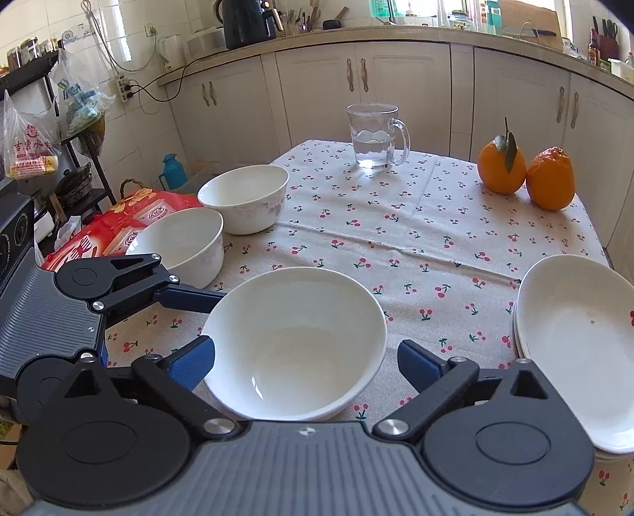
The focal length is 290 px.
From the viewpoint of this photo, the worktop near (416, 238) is 30.2 centimeters away.
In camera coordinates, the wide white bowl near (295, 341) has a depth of 17.7 centimeters.
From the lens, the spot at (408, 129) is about 103.1 centimeters away.
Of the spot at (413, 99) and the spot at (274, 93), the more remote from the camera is the spot at (274, 93).
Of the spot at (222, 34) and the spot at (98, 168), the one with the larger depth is the spot at (222, 34).
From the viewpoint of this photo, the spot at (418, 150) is 107.0 centimeters away.
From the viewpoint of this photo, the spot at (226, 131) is 147.5 centimeters away.
